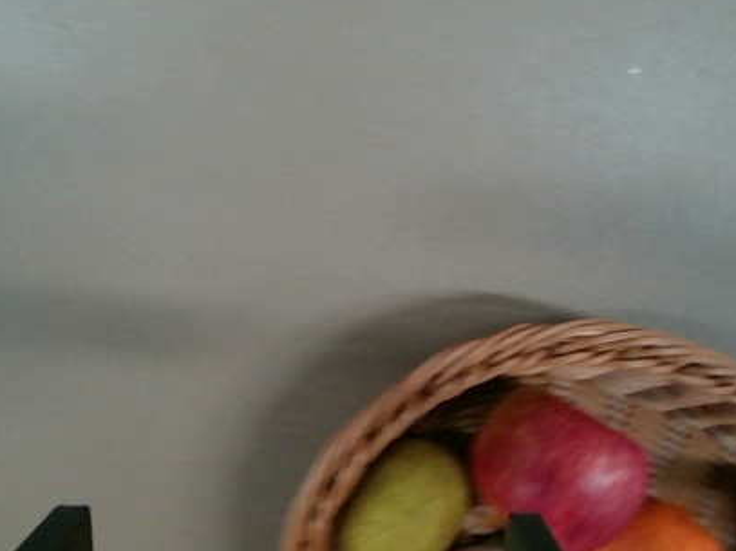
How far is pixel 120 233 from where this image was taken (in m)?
0.326

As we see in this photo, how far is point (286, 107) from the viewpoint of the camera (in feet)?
1.045

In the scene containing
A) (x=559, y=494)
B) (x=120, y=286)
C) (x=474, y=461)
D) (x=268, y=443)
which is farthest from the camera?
(x=268, y=443)

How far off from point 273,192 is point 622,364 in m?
0.170

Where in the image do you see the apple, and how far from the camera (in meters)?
[559,466], 0.284 meters

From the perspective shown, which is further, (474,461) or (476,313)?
(476,313)

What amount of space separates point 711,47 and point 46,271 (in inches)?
12.86

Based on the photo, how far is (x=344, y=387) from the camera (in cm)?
35.1

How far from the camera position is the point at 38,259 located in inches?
12.81

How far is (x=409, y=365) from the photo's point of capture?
35.0 cm

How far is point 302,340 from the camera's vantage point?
1.127 feet

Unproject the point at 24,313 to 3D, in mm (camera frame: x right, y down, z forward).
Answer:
(-166, 18, 331)

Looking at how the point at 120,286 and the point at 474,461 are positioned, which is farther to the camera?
the point at 120,286

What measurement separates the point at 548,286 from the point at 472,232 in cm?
4.7

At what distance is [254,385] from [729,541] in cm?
26.2

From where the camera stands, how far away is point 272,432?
1.160 ft

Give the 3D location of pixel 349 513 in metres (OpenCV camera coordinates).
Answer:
(-0.008, 0.103, 0.299)

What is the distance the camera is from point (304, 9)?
31.0cm
